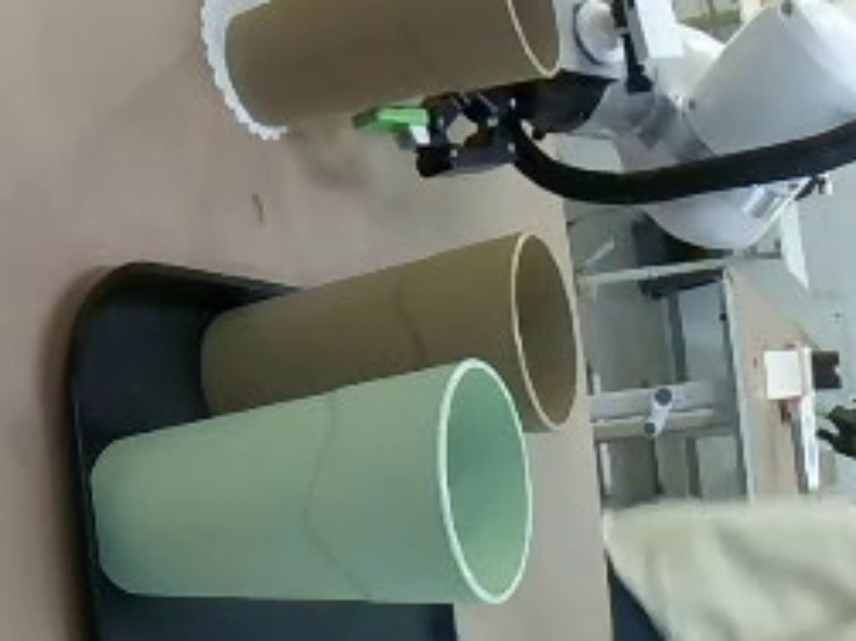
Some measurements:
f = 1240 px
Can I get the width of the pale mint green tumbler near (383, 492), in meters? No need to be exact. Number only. 0.07
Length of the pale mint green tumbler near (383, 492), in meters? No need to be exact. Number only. 0.17
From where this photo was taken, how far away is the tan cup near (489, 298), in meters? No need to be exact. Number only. 0.49
